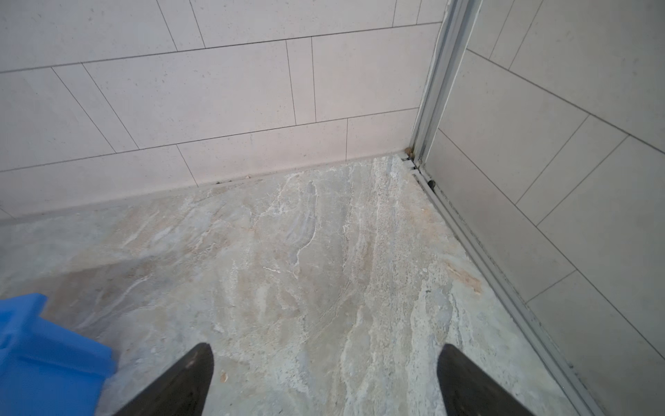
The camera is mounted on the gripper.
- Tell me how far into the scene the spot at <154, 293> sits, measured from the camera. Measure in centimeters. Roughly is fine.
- 31cm
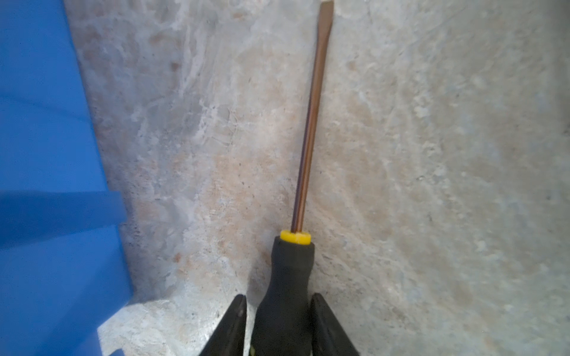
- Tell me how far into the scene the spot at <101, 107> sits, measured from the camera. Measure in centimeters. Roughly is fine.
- 11cm
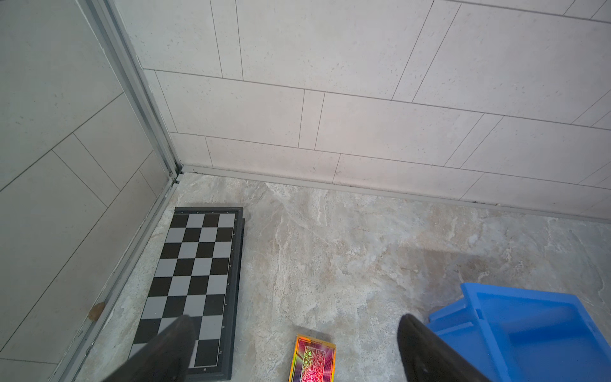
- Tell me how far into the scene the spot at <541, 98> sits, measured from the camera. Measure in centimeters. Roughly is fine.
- 34cm
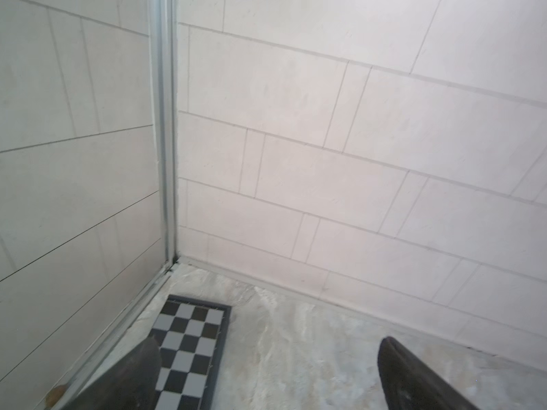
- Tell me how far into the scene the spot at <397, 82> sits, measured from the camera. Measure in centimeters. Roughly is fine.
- 35cm
